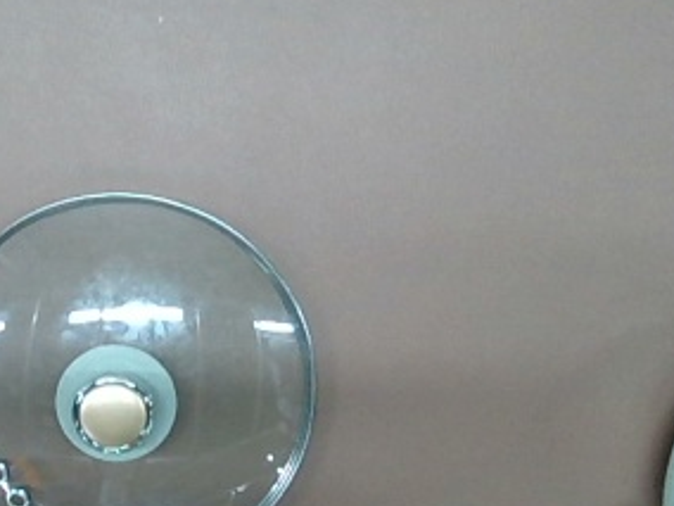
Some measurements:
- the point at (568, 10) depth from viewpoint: 58 centimetres
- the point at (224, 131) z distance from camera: 55 centimetres
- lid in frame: Y
